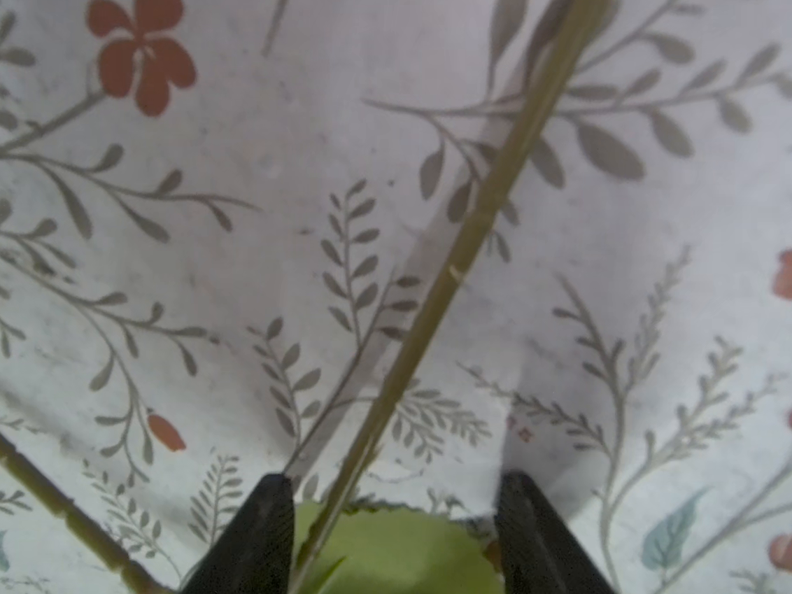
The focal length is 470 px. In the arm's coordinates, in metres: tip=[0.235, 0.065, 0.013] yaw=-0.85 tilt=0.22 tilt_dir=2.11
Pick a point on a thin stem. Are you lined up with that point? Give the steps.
Thin stem: pixel (490, 203)
Going straight down, the gripper lands at: (403, 477)
Offset right in the image ~ 0.012 m
Offset up in the image ~ 0.060 m
Image right, in the arm's axes = (cos(yaw), sin(yaw)) = (cos(-0.85), sin(-0.85)) = (0.660, -0.751)
Image up, in the arm's axes = (-sin(yaw), cos(yaw)) = (0.751, 0.660)
Move = offset right * image right + offset up * image up = 0.012 * (0.660, -0.751) + 0.060 * (0.751, 0.660) = (0.053, 0.031) m
New position = tip + move = (0.235, 0.065) + (0.053, 0.031) = (0.288, 0.096) m
Length of the move = sqrt(0.053**2 + 0.031**2) = 0.061 m
Lined up (within 0.02 m)? 0.061 >= 0.02, so no
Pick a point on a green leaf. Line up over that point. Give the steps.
Green leaf: pixel (405, 560)
Going straight down, the gripper lands at: (403, 477)
Offset right in the image ~ 0.001 m
Offset up in the image ~ -0.020 m
Image right, in the arm's axes = (cos(yaw), sin(yaw)) = (cos(-0.85), sin(-0.85)) = (0.660, -0.751)
Image up, in the arm's axes = (-sin(yaw), cos(yaw)) = (0.751, 0.660)
Move = offset right * image right + offset up * image up = 0.001 * (0.660, -0.751) + (-0.020) * (0.751, 0.660) = (-0.014, -0.014) m
New position = tip + move = (0.235, 0.065) + (-0.014, -0.014) = (0.221, 0.051) m
Length of the move = sqrt((-0.014)**2 + (-0.014)**2) = 0.01980 m
Already lined up (within 0.02 m)? 0.01980 < 0.02, so yes
